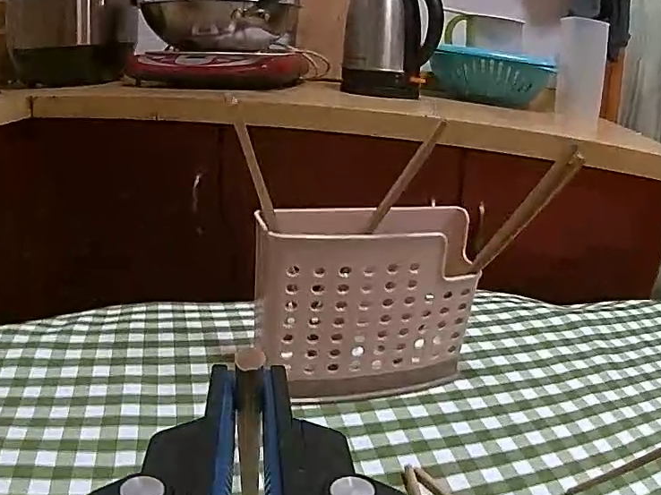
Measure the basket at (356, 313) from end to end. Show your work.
Real size: about 15.3 cm
Opposite edges: (364, 209), (367, 394)
Size in pixels = sqrt((367 - 364)^2 + (394 - 209)^2) = 185 px
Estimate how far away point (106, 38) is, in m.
1.013
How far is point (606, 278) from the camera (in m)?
0.742
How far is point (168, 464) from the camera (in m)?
0.086
